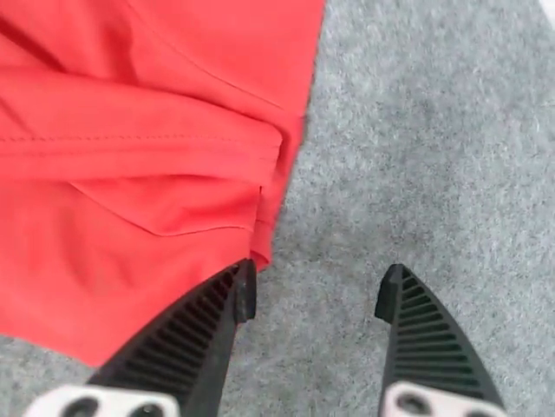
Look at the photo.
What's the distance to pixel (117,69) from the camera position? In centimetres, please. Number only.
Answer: 15.9
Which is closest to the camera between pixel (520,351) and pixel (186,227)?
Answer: pixel (186,227)
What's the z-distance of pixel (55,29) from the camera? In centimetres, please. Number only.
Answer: 15.2
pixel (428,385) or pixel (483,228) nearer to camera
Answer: pixel (428,385)
